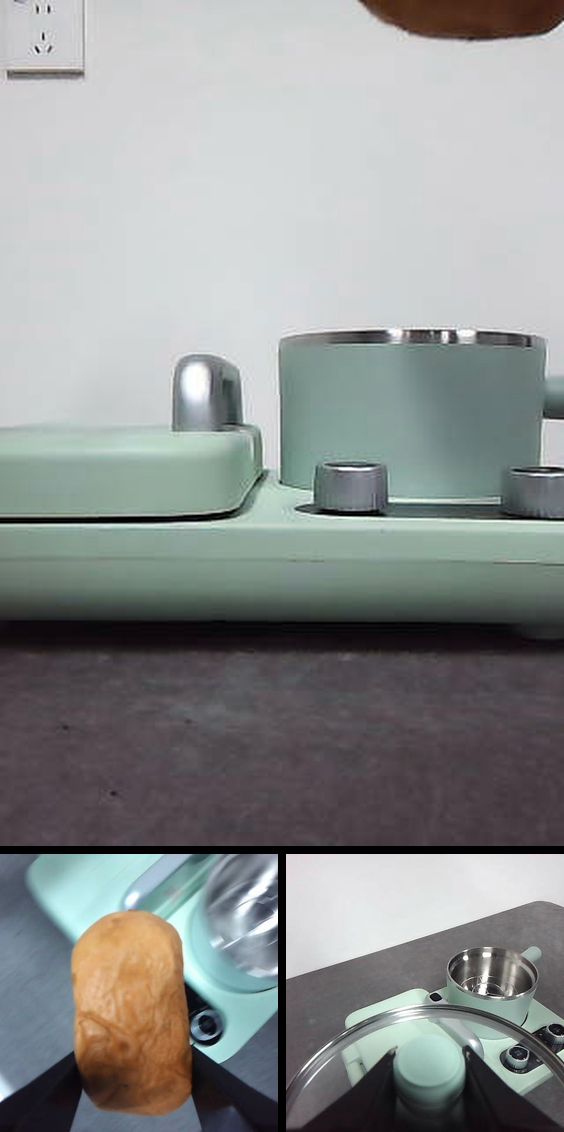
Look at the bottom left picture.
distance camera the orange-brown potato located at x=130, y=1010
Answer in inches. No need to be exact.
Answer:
4 inches
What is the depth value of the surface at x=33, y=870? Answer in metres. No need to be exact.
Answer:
0.33 metres
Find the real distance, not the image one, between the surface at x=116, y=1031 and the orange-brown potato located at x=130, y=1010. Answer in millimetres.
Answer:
9 millimetres
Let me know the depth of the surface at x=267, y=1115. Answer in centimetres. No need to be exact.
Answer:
7 centimetres
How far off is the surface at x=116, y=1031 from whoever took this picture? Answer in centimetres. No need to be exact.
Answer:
10 centimetres
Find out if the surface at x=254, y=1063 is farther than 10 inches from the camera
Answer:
yes
